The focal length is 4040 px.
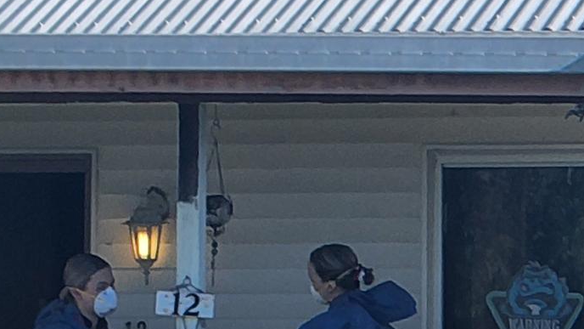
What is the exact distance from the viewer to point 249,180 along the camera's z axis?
779 inches

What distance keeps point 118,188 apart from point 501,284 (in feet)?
6.50

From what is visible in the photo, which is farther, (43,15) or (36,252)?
(36,252)

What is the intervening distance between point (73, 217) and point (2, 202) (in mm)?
425

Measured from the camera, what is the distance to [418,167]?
1955 centimetres

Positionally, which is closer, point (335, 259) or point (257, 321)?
point (335, 259)

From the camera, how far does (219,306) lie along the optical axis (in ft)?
64.8

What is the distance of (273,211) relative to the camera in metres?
19.7

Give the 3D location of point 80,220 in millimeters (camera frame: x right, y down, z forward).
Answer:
(-1242, 329, 23664)

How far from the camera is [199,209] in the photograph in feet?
57.3

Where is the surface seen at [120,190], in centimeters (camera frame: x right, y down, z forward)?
(-85, 13, 2008)

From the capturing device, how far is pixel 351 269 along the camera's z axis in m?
16.5

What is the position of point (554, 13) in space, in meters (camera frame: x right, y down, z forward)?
(1.11, -0.64, 17.08)

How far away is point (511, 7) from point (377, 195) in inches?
97.7

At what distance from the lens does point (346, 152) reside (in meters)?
19.7

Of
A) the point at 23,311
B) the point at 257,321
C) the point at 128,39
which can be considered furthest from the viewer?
the point at 23,311

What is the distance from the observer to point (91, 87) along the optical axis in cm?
1636

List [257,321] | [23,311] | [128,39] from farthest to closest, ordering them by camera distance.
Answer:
[23,311], [257,321], [128,39]

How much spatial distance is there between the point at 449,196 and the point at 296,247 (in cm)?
79

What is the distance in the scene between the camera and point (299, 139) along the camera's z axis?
1977cm

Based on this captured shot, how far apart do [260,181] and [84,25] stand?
2.26 metres

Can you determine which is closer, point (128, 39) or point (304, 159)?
point (128, 39)

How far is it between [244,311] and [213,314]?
1.34 meters
